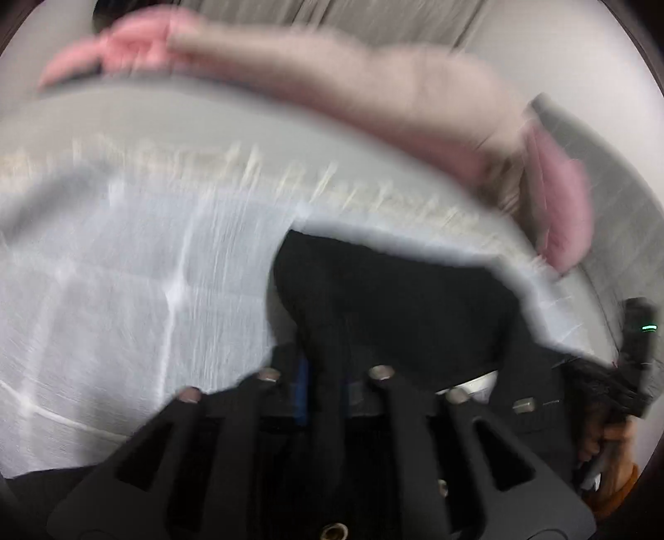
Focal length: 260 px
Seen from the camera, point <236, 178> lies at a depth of 19 centimetres.
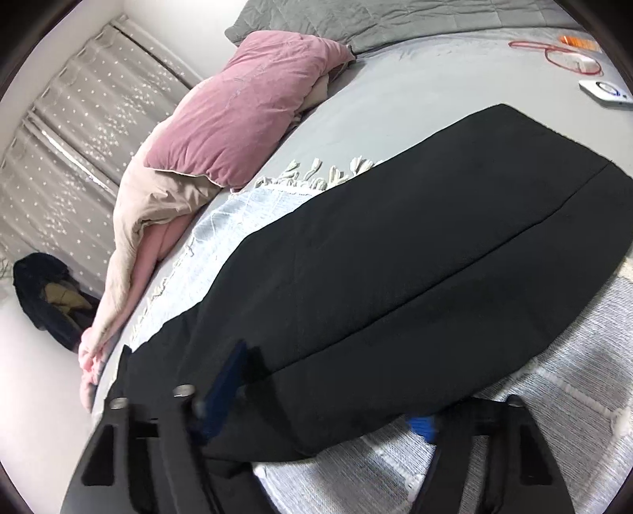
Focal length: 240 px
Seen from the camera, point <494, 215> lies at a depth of 9 centimetres.
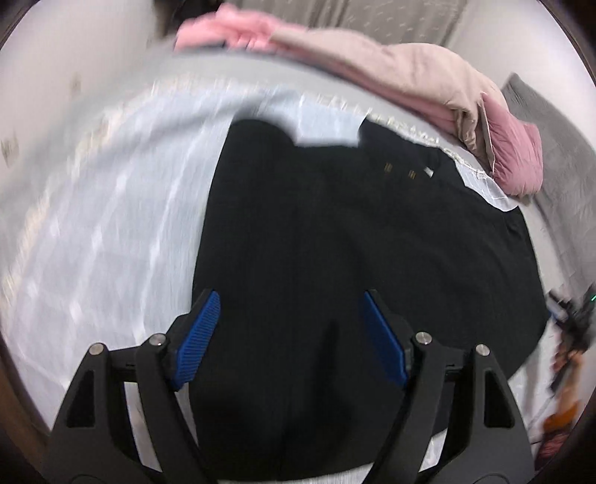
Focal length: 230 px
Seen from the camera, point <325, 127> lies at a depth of 36 centimetres.
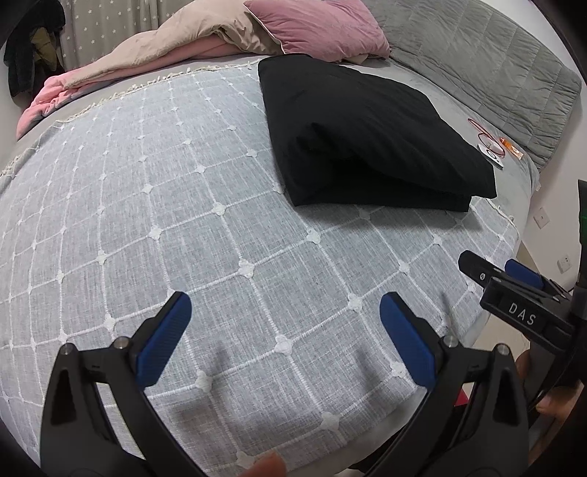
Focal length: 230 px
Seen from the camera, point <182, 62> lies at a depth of 57 centimetres.
